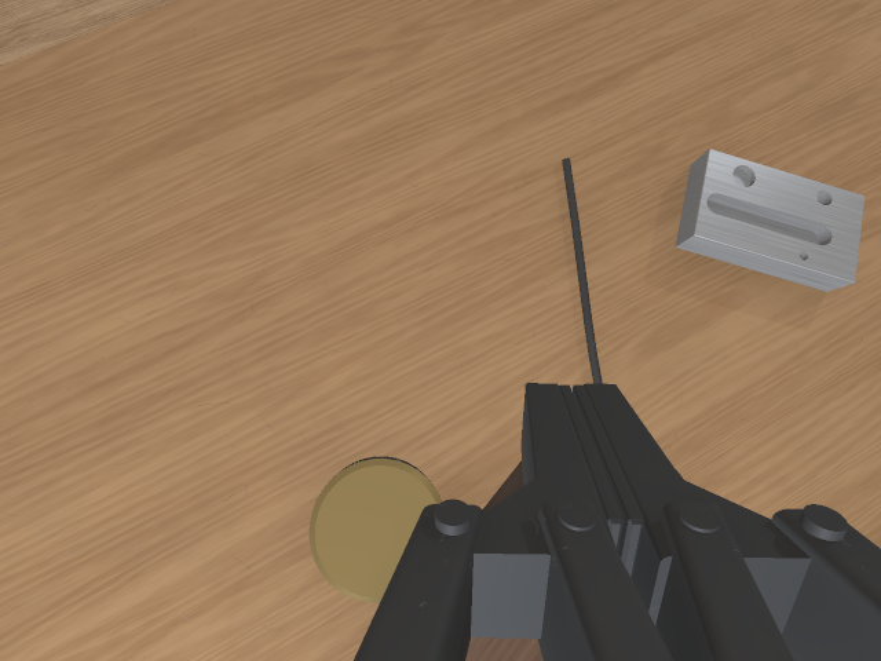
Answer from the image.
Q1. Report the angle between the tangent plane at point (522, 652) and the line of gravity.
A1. 90°

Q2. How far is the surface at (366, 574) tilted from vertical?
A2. 90°

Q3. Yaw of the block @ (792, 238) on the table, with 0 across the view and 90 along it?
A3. 15°

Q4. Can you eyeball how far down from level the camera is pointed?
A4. 78°

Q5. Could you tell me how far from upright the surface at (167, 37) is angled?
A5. 90°

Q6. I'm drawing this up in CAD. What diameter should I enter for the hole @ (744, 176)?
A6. 2 centimeters

